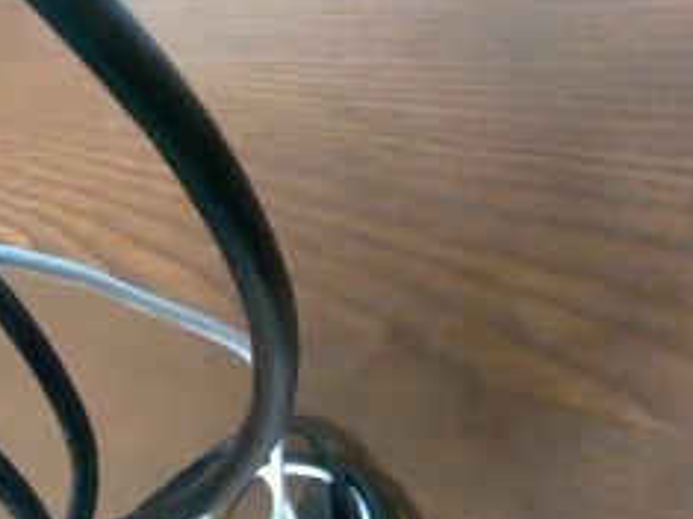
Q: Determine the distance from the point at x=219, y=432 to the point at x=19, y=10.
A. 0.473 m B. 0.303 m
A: A
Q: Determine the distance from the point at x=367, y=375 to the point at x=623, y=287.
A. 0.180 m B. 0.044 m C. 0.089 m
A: C
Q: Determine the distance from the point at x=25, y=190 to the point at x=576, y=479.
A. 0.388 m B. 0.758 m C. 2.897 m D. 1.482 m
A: A
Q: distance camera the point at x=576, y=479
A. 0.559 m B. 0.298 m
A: B
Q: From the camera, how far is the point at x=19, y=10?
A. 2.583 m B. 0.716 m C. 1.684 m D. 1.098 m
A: B
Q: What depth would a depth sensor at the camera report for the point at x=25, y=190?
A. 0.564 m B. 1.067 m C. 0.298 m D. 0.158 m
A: A
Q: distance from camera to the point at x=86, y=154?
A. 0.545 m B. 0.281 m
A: A
